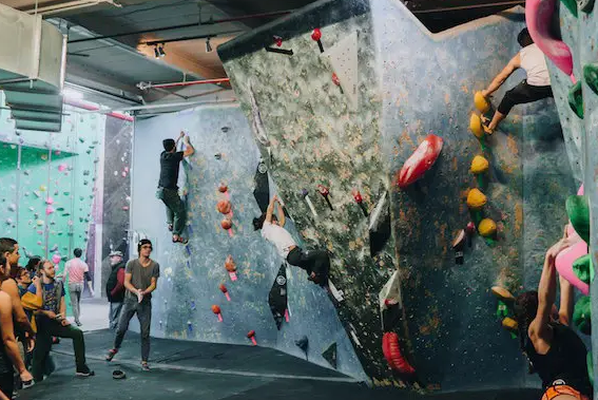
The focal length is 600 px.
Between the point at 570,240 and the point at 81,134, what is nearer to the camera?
the point at 570,240

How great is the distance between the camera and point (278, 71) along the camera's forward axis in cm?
524

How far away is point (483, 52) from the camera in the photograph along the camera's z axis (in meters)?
5.23

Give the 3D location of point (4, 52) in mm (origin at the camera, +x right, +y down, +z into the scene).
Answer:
(-2599, -1304, 5326)

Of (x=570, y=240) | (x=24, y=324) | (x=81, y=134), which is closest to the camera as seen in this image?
(x=570, y=240)

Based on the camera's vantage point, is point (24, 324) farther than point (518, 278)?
No

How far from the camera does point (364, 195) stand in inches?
202

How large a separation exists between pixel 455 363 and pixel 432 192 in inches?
64.9

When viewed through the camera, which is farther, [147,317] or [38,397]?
[147,317]

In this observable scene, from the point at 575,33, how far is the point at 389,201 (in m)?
3.13

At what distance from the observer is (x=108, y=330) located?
969 cm

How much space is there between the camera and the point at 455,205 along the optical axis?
17.4ft

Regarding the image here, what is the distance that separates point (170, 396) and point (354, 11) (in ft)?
12.5

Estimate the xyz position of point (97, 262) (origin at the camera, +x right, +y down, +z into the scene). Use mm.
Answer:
(-4731, 1462, 14113)

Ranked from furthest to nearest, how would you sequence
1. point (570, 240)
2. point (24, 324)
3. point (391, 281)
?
point (391, 281)
point (24, 324)
point (570, 240)

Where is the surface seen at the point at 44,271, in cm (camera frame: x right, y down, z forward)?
(-275, 78, 651)

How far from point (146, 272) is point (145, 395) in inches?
64.1

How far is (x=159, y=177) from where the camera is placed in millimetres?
8883

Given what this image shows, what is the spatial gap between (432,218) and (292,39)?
1941 mm

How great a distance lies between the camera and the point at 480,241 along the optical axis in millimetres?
5448

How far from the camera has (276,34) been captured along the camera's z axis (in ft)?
16.6

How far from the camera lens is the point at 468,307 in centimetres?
549

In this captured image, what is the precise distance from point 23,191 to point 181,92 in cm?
386
